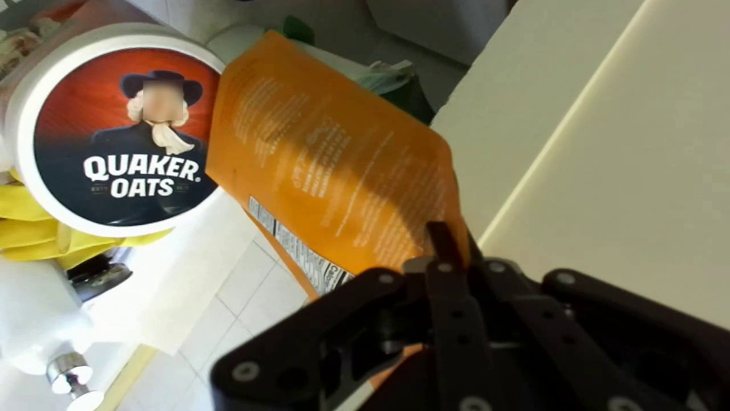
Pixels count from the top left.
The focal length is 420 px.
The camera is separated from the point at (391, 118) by 7.3 in.
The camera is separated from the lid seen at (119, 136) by 9.5 in.
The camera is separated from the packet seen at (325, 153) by 7.5 in.
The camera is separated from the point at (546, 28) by 10.4 in.
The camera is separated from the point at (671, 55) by 9.3 in.
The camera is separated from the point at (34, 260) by 18.0 in.
